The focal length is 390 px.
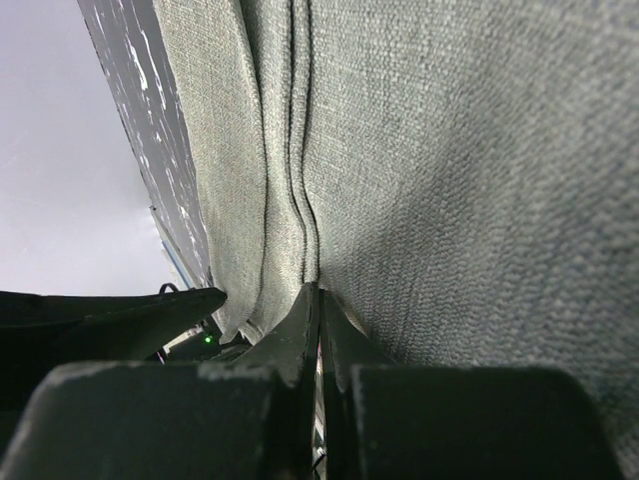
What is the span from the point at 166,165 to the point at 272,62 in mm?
300

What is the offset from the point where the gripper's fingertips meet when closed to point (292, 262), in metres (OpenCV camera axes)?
(-0.010, -0.012, 0.001)

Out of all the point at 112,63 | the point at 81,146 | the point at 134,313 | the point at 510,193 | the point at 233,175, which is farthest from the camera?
the point at 81,146

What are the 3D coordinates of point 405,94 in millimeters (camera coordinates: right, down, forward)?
(16, -30, 77)

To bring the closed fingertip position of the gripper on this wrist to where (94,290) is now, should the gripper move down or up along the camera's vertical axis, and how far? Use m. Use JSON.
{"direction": "down", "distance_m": 0.071}

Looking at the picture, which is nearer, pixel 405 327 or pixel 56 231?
pixel 405 327

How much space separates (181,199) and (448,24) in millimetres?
351

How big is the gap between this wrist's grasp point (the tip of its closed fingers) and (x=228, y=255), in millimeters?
61

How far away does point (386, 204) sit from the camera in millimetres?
95

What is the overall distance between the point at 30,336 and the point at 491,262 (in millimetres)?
173

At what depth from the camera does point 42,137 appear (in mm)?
547

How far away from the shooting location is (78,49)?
0.503 m

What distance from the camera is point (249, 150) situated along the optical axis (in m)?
0.136

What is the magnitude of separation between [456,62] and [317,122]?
0.160 ft

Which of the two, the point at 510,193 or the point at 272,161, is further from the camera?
the point at 272,161

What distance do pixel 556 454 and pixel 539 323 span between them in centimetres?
4.5

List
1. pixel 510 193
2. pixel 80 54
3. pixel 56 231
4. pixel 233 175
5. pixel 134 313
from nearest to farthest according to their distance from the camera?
1. pixel 510 193
2. pixel 233 175
3. pixel 134 313
4. pixel 80 54
5. pixel 56 231

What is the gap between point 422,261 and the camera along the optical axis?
9.2 cm

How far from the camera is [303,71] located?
0.101 meters

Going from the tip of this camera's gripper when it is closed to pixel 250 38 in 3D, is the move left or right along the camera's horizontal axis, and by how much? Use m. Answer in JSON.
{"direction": "left", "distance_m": 0.020}

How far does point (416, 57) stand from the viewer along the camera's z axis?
0.071 meters

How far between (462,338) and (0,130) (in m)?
0.654

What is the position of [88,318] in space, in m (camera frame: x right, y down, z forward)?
(-0.101, 0.032, 0.167)

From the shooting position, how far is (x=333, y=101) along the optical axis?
9.9 centimetres

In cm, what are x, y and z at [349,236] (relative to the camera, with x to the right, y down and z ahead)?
(0.8, -0.2, 11.5)

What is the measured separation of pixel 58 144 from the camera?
563mm

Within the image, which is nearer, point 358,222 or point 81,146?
point 358,222
